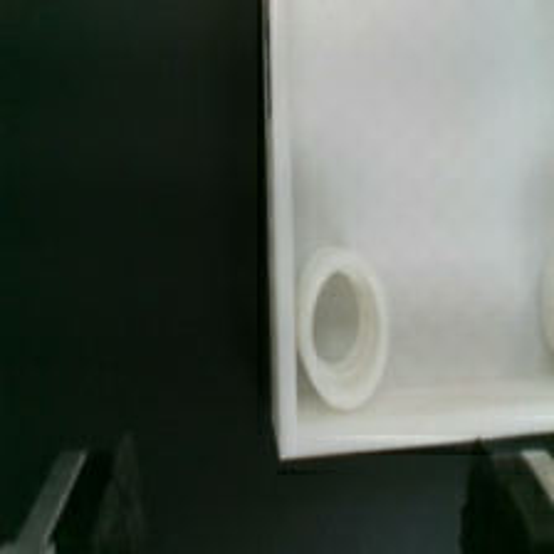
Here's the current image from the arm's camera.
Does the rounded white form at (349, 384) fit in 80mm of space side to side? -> Yes.
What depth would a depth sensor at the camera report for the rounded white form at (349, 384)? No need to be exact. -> 149mm.
